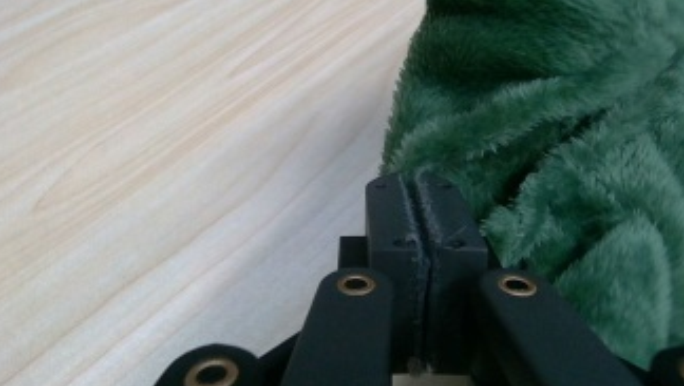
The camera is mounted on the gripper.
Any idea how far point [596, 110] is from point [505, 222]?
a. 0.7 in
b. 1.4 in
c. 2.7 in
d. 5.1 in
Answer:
b
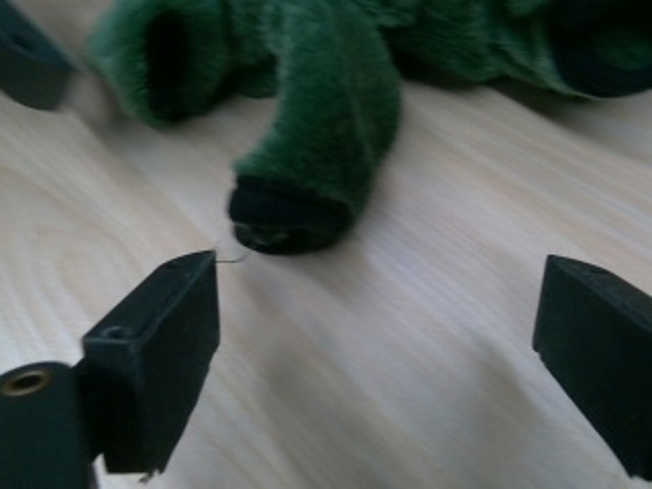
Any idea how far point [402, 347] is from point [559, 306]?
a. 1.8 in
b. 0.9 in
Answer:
a
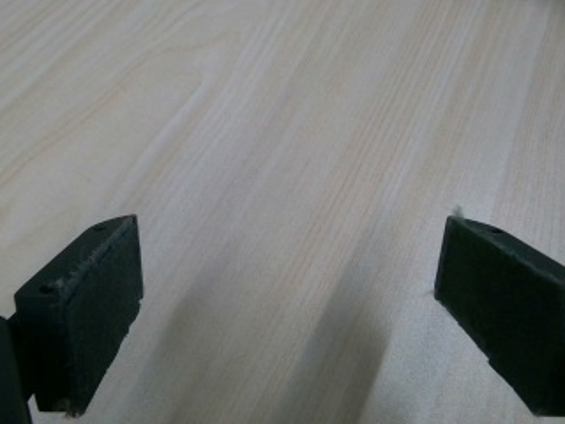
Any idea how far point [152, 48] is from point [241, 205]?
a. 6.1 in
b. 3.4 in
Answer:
b
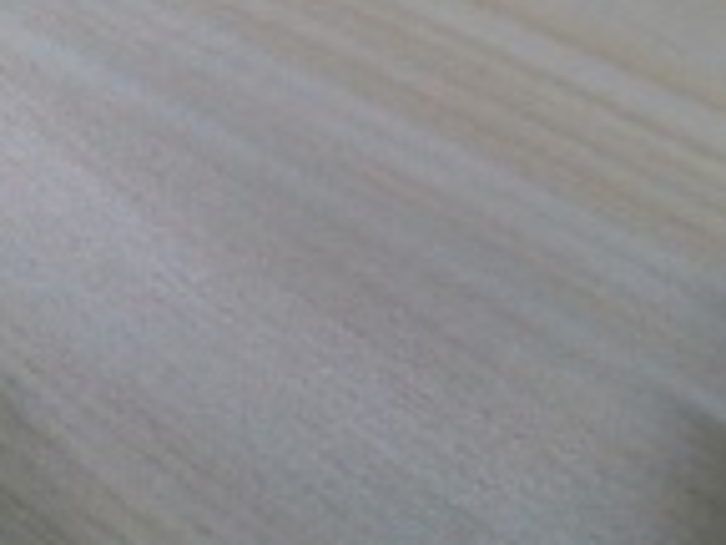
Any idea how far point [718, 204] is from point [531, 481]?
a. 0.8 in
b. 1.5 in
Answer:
b
